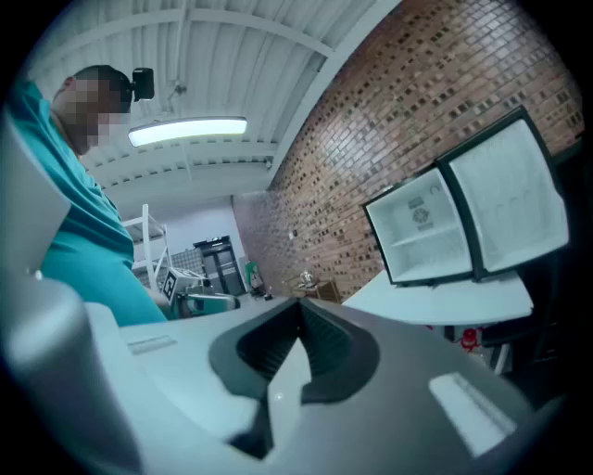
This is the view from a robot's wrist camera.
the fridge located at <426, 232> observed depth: 1.9 ft
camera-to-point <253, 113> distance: 4.6 ft
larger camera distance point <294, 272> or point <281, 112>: Point <294, 272>
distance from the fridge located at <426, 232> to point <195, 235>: 19.4 ft
